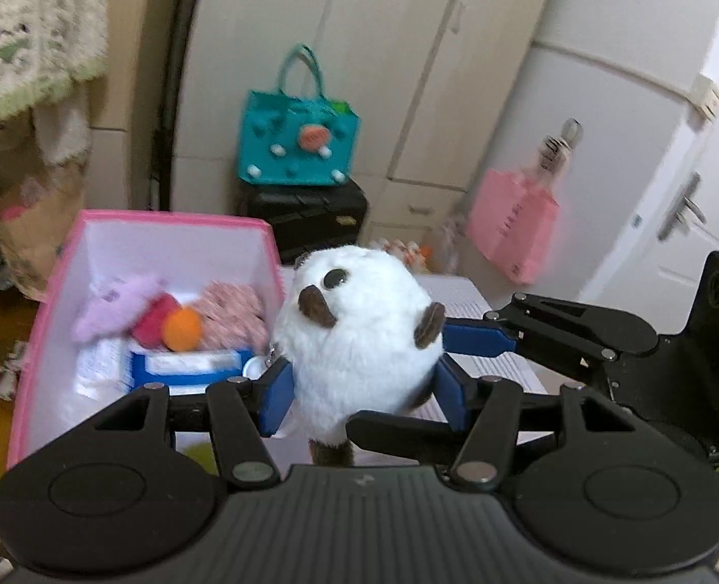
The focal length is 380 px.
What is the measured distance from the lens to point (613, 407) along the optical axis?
7.8 cm

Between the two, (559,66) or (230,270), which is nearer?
(230,270)

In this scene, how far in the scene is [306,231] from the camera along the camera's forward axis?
101.9 cm

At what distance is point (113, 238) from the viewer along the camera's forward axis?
1.110 ft

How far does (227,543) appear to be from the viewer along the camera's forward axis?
41mm

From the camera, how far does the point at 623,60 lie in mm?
714

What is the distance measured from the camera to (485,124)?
1.212m

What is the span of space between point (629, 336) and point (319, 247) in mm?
956

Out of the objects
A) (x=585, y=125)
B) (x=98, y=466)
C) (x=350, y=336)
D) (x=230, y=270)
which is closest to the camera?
(x=98, y=466)

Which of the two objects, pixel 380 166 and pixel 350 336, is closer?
pixel 350 336

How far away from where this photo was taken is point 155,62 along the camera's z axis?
0.924 metres

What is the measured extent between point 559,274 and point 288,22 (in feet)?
3.341

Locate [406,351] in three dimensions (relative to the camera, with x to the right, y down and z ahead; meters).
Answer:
(0.017, 0.022, 0.137)

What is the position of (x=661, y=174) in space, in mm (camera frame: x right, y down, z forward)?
(736, -274, 679)

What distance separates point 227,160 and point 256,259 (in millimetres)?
757

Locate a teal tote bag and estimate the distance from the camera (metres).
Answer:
(299, 133), 0.871 metres

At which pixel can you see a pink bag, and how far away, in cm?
(514,228), 107.8 cm

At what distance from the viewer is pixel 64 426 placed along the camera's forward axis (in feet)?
0.756

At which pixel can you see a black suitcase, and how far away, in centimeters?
[307, 218], 99.5 centimeters

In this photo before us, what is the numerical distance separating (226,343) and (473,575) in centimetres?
35.7
